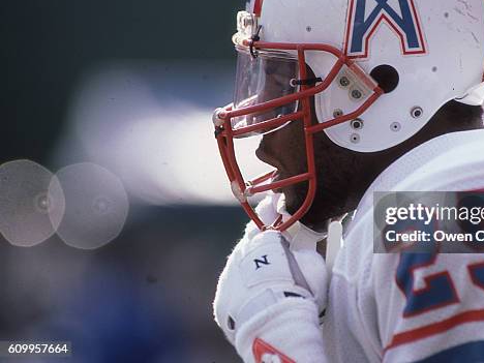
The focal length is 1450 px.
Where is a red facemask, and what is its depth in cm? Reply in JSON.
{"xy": [277, 109], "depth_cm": 150.0}
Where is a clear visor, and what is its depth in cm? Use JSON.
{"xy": [263, 86], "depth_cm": 152.3}
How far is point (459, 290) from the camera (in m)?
1.229
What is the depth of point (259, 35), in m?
1.535
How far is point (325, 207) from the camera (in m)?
1.505
